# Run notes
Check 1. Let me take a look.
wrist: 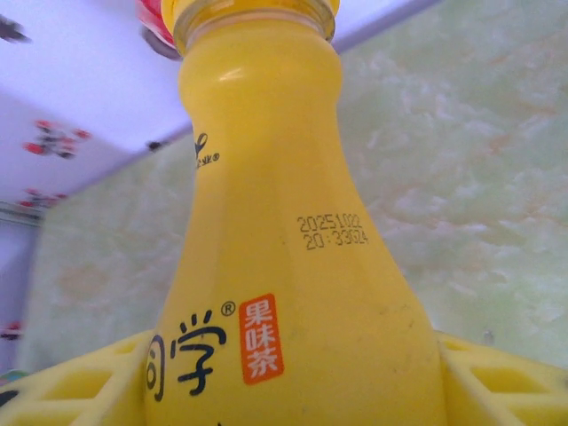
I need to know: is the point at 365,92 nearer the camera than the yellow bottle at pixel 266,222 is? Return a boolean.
false

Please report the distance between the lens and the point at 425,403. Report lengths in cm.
Maybe 6.1 cm.

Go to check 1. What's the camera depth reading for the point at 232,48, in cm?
Its depth is about 7.1 cm.

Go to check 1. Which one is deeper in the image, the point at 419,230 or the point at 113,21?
The point at 113,21 is further away.

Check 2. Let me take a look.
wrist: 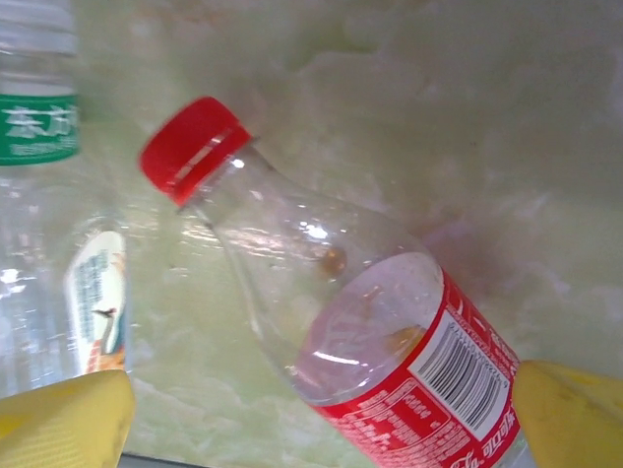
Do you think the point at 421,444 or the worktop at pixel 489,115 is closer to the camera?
The nearer one is the point at 421,444.

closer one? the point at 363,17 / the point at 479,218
That's the point at 363,17.

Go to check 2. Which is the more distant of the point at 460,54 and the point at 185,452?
The point at 185,452 is the farther one.

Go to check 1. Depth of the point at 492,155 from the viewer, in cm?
About 26.4 cm from the camera.

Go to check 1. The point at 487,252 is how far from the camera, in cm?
Close to 25.0 cm.

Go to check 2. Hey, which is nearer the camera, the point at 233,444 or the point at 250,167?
The point at 250,167 is closer to the camera.

